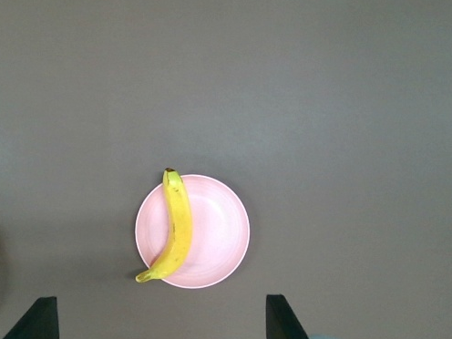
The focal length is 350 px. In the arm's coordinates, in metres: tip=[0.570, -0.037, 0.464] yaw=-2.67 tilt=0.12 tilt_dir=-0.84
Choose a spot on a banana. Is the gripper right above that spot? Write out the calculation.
Banana: at (175, 226)
Spot straight below the gripper: (184, 209)
Error right in the picture ≈ -0.015 m
Error up in the picture ≈ -0.027 m
Picture right, in the arm's axes = (cos(yaw), sin(yaw)) = (cos(-2.67), sin(-2.67)) = (-0.891, -0.454)
Picture up, in the arm's axes = (-sin(yaw), cos(yaw)) = (0.454, -0.891)
Move = error right · picture right + error up · picture up = -0.015 · (-0.891, -0.454) + (-0.027) · (0.454, -0.891) = (0.001, 0.031) m
New position = tip + move = (0.570, -0.037) + (0.001, 0.031) = (0.571, -0.006) m
Distance to move = √(0.001² + 0.031²) = 0.031 m
Lined up (within 0.02 m)? 0.031 ≥ 0.02, so no
